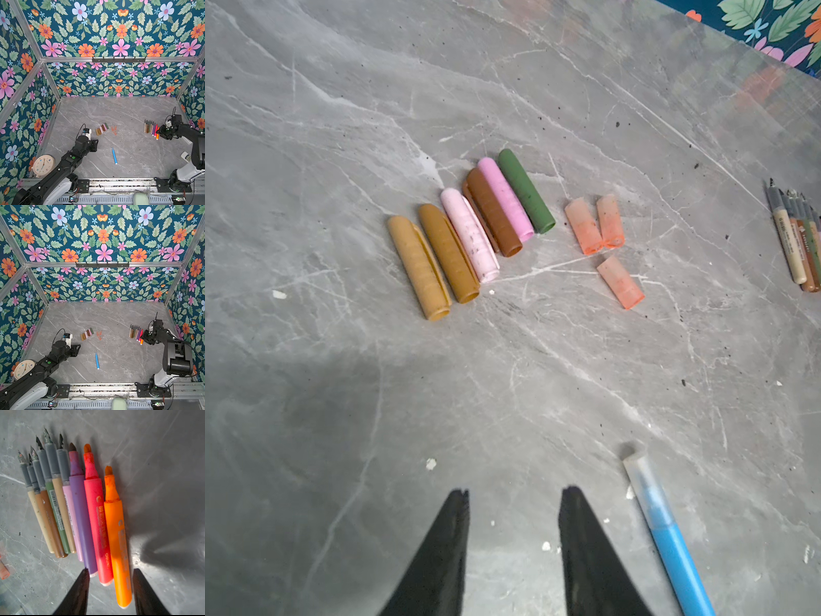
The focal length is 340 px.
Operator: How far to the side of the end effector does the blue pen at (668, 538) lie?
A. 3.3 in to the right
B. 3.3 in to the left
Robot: A
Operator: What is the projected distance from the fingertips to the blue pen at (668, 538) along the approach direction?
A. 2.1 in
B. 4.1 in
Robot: A
